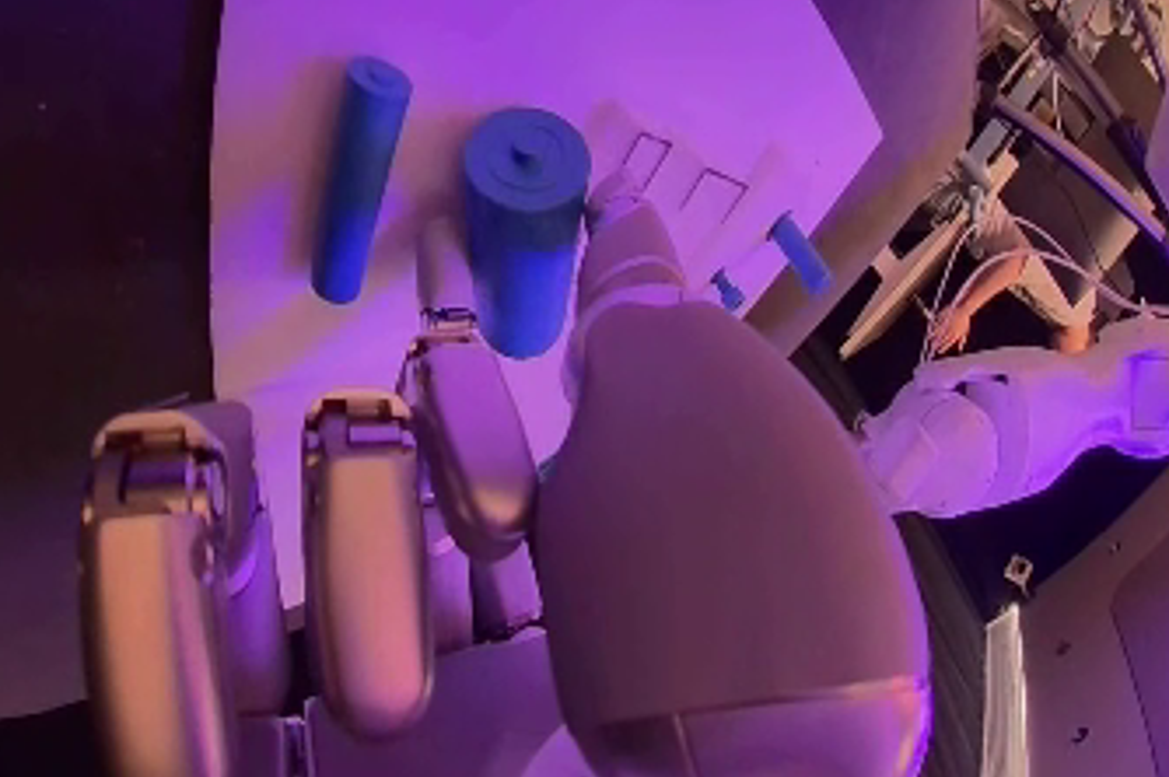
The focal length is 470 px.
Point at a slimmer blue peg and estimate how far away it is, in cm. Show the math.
Position in the image: (358, 173)
Edge pixels: (331, 303), (383, 59)
Apparent span = √((383 - 331)² + (303 - 59)²) = 249 px
Physical span ≈ 5.4 cm
Distance from the camera = focal length · physical span / apparent span = 470 · 5.4 / 249 = 10.2 cm
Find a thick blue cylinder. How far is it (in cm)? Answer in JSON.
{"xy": [526, 225], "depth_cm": 11.7}
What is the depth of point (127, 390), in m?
0.11
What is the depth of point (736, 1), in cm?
13.7
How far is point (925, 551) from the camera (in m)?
1.73
